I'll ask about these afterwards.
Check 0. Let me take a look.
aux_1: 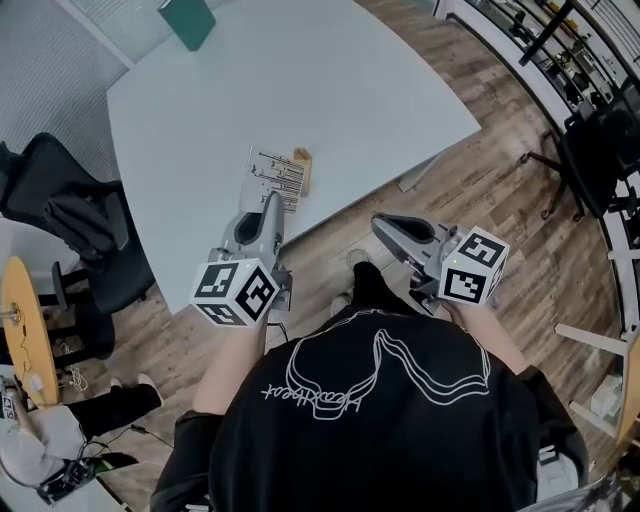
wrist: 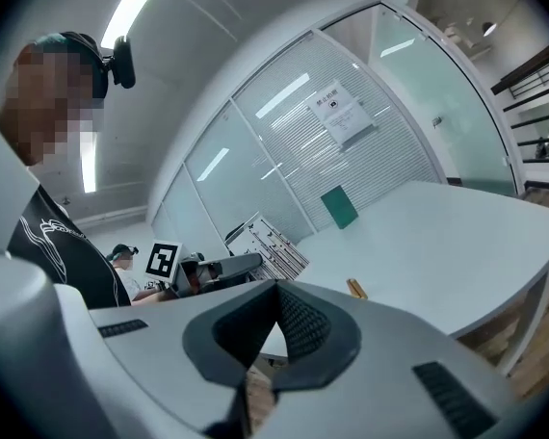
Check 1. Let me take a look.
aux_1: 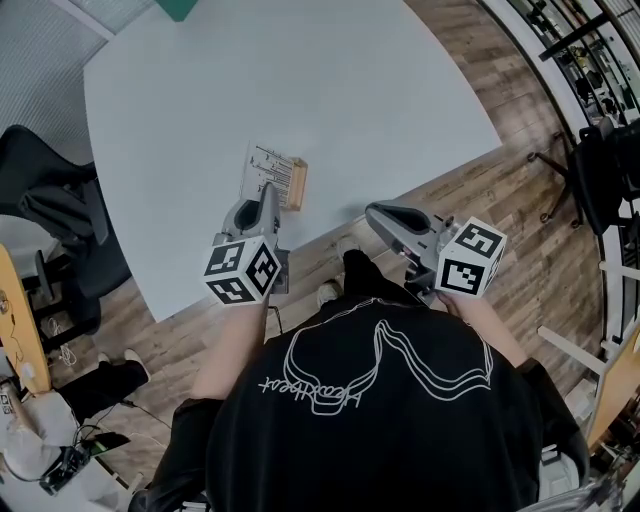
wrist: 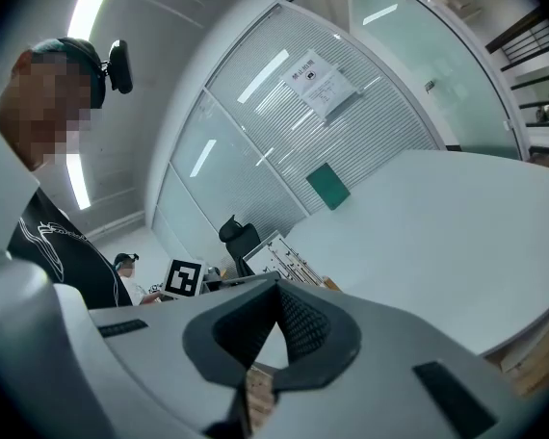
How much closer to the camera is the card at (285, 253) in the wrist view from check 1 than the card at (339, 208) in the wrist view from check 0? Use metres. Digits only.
0.62
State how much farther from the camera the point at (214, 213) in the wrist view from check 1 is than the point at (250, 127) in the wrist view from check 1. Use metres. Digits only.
0.60
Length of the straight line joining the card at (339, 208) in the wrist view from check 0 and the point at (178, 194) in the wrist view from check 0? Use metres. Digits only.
2.29
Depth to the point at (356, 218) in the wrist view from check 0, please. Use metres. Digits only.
0.92
